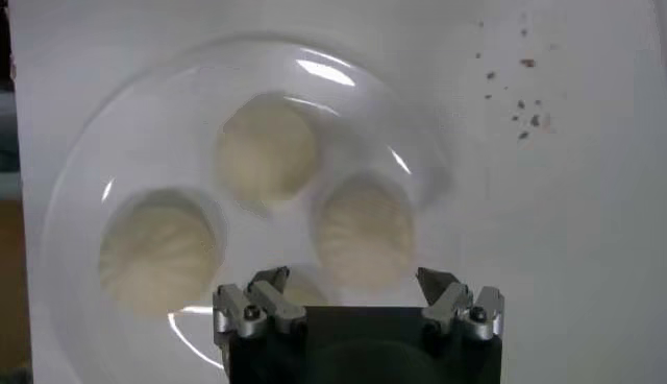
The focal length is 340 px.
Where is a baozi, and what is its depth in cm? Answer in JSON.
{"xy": [365, 232], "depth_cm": 28.6}
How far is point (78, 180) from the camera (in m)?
0.249
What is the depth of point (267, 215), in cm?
28.0
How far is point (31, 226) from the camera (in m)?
0.265
